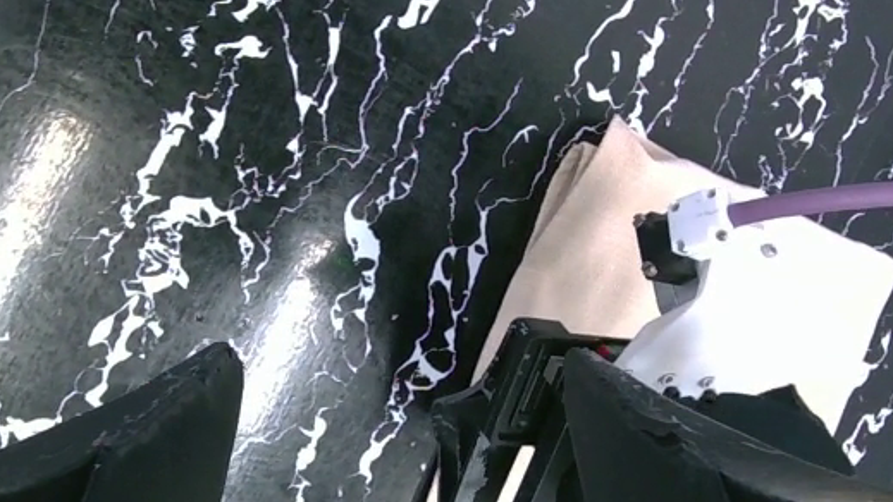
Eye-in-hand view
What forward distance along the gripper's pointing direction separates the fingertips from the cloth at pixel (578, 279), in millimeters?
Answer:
160 millimeters
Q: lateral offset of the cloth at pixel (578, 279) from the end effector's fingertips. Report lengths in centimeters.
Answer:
9.2 centimeters to the right
